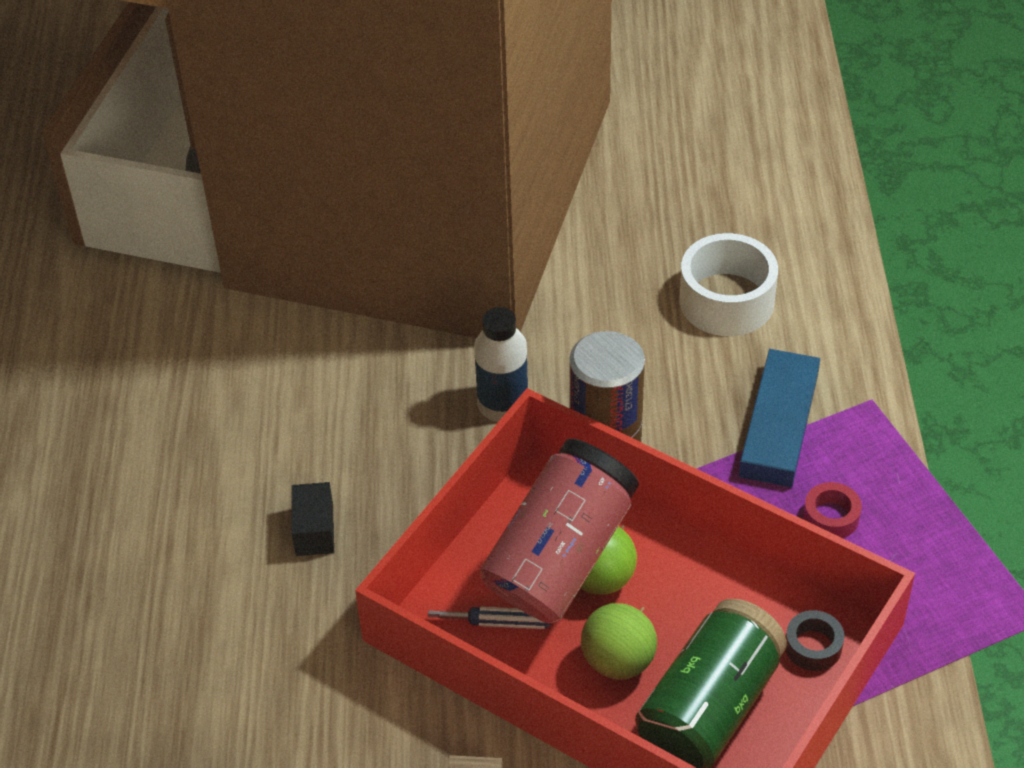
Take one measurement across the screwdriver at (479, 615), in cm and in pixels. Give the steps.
True span ≈ 9.2 cm
Edges: (428, 613), (535, 618)
Span in the image = √((535 - 428)² + (618 - 613)²) = 107 px
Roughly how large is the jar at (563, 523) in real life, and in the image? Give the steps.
True span ≈ 14.5 cm
Edges: (513, 605), (607, 454)
Span in the image = √((607 - 513)² + (605 - 454)²) = 178 px
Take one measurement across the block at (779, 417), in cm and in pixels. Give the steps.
True span ≈ 5.0 cm
Edges: (753, 411), (806, 423)
Span in the image = √((806 - 753)² + (423 - 411)²) = 54 px
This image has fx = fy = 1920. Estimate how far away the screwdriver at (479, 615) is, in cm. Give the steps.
Depth = focal length · true span / span in the image = 1920 · 9.2 / 107 = 165.1 cm
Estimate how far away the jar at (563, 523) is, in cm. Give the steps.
Depth = focal length · true span / span in the image = 1920 · 14.5 / 178 = 156.4 cm
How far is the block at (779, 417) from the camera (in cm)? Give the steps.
Depth = focal length · true span / span in the image = 1920 · 5.0 / 54 = 177.8 cm
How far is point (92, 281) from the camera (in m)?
1.930
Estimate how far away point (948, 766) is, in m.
1.544
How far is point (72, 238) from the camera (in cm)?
194.6
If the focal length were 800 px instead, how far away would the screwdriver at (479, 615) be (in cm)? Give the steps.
Depth = focal length · true span / span in the image = 800 · 9.2 / 107 = 68.8 cm
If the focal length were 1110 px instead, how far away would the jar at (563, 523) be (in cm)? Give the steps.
Depth = focal length · true span / span in the image = 1110 · 14.5 / 178 = 90.4 cm
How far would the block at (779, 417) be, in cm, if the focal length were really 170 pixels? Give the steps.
Depth = focal length · true span / span in the image = 170 · 5.0 / 54 = 15.7 cm
